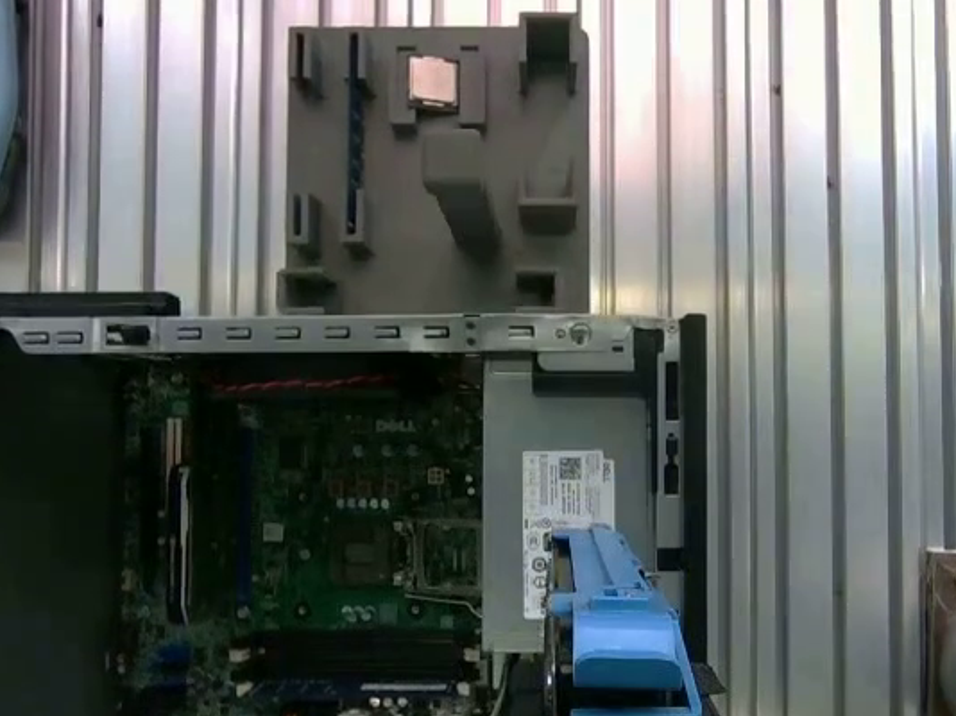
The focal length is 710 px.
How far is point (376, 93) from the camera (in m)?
0.486
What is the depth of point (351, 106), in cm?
46.7
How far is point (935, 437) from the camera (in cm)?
49.4
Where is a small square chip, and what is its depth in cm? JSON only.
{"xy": [434, 79], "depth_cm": 47.9}
